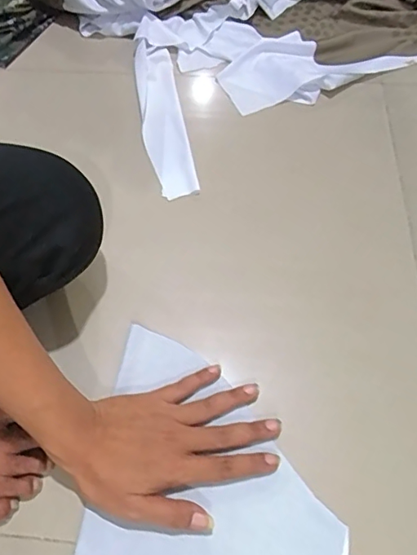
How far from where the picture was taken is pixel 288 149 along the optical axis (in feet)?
2.113

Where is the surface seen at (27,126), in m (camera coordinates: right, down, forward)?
(-0.264, -0.220, 0.681)

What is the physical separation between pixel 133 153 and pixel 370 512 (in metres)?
0.480

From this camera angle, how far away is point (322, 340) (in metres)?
0.522

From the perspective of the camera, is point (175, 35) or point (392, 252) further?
point (175, 35)

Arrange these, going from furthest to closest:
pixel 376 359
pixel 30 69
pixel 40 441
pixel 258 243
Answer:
pixel 30 69, pixel 258 243, pixel 376 359, pixel 40 441

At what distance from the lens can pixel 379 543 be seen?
1.451 ft

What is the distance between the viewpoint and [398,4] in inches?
28.74

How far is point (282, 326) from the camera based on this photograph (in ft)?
1.757

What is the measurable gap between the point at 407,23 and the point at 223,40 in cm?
26.8

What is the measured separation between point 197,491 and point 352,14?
70.1 centimetres

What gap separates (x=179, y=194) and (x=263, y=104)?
7.42 inches

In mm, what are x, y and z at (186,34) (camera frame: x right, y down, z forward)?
(-35, -377, 735)

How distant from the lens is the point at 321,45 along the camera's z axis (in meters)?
0.734

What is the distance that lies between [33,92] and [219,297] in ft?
1.411

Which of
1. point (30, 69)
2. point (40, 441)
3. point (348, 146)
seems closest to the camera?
point (40, 441)

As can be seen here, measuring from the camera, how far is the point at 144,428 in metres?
0.443

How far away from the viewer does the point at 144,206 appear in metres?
0.598

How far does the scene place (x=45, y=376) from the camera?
15.51 inches

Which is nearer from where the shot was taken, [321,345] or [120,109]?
[321,345]

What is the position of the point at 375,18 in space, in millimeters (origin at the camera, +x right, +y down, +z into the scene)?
(249, -391, 736)

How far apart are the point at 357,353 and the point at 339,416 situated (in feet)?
0.212

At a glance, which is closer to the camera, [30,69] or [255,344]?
[255,344]
